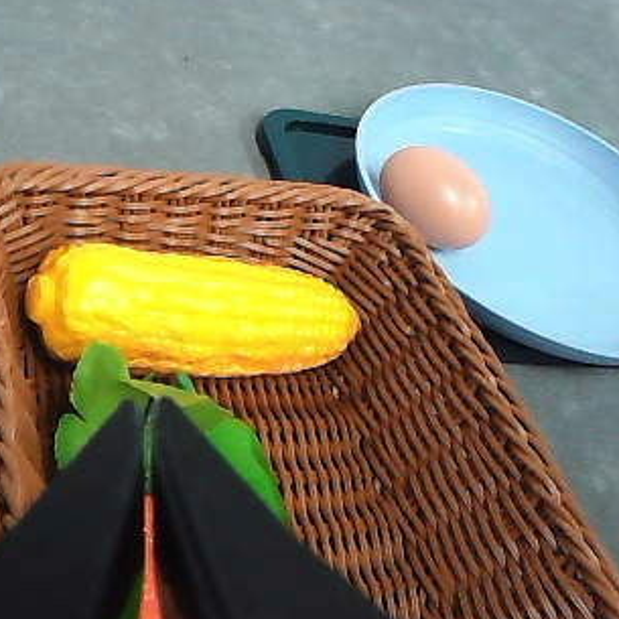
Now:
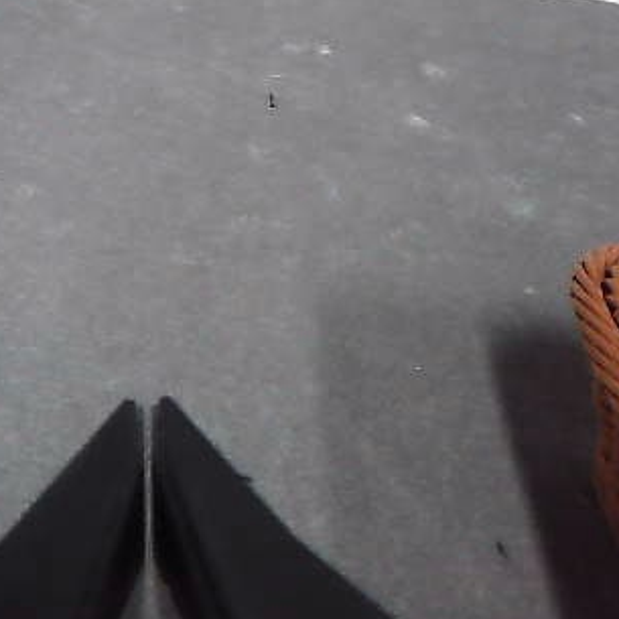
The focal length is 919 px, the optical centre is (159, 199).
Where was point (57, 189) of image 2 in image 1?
out of view
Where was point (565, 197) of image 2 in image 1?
[36, 76]
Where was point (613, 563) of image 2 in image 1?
hidden
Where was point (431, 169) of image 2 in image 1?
out of view
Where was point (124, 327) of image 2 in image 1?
out of view
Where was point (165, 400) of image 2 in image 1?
on the gripper
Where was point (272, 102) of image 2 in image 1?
out of view
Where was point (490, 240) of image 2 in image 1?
out of view
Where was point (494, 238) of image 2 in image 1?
out of view
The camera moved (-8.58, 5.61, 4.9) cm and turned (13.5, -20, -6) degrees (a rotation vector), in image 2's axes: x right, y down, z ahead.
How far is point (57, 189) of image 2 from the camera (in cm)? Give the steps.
Match in image 1: out of view, so can't triangulate
Depth by eye: about 38.6 cm
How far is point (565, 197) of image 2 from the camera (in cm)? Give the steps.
Match in image 1: (36, 76)
Lens distortion: small
Without the rotation = (36, 76) rotated by (-13.5, 20, 6) degrees = (364, 300)
Disparity in x = 364 - 565 = -201 px
Pixels from centre = 364 - 159 = 205 px
Depth = (focal length * move right - pixels from centre * move ahead) / disparity = (919 * (-8.58) - 205 * 4.9) / (-201) = (-7885.02 - 1004.5) / (-201) = -8889.52 / (-201) = 44.2 cm
